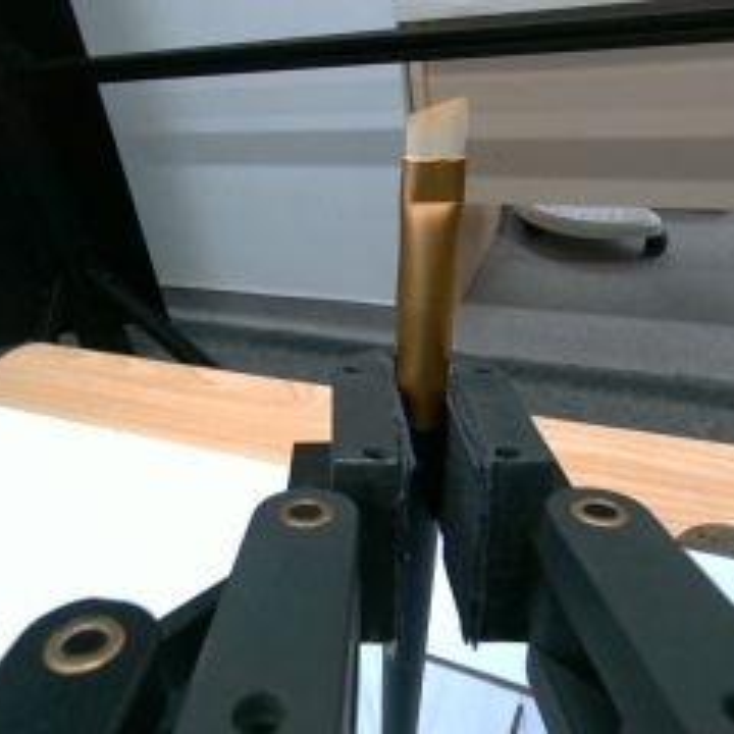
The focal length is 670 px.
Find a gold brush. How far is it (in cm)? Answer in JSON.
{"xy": [429, 261], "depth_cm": 9.0}
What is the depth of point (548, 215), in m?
1.759
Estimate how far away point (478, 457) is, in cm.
8.1
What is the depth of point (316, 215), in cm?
148.8
